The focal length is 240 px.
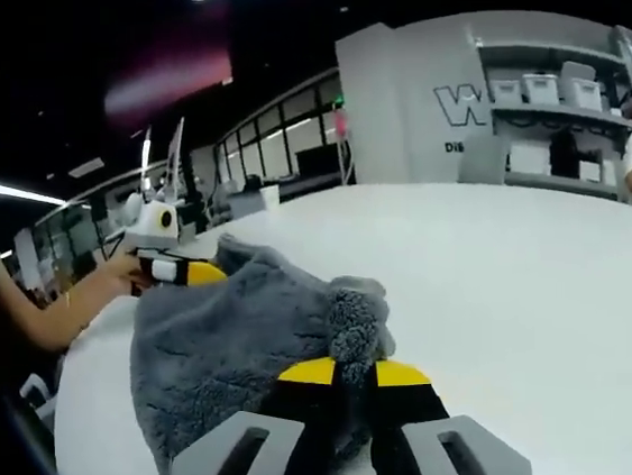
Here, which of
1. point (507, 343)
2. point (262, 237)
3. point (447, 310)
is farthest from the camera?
point (262, 237)

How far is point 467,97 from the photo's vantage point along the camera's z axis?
5.776ft

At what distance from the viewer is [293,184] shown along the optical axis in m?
2.375

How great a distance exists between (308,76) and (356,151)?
1.984 m

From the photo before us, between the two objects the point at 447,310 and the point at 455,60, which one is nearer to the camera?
the point at 447,310

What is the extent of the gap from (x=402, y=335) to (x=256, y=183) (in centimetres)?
298.2

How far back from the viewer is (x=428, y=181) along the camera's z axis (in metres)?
2.426

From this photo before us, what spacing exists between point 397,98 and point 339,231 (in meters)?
2.439

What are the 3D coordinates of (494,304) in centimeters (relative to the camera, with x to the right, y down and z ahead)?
(15.3, 5.7, 15.8)

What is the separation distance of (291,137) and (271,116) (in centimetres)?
81.6

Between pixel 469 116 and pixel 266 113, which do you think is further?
pixel 266 113

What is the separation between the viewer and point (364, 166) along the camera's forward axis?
8.909 ft

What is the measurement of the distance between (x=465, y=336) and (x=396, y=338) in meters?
0.053

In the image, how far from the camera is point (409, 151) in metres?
2.363

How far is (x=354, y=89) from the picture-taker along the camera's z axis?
2412 millimetres

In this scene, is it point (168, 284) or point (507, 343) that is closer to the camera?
point (507, 343)

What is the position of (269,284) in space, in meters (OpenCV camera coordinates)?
(-0.036, 0.036, 0.179)

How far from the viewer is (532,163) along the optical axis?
4.237ft

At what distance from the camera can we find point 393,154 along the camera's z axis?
2421mm

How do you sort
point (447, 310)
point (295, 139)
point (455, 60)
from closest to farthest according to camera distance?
point (447, 310) < point (455, 60) < point (295, 139)

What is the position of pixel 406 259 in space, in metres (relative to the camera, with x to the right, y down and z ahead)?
(0.113, 0.028, 0.282)

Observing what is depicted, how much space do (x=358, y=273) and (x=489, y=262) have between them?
6.34 inches

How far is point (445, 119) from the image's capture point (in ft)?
6.670
